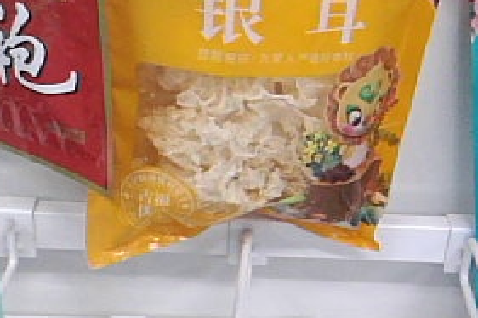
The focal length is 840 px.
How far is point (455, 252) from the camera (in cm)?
54.3
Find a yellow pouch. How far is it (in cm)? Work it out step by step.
Location: (269, 29)
Endpoints: (108, 18), (424, 43)
Span in pixels = sqrt((424 - 108)^2 + (43 - 18)^2) = 317 px
Real span: about 16.8 cm
Distance = focal length * real span / span in pixels = 840 * 16.8 / 317 = 44.5 cm
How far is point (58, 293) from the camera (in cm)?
58.7
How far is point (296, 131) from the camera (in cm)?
45.2
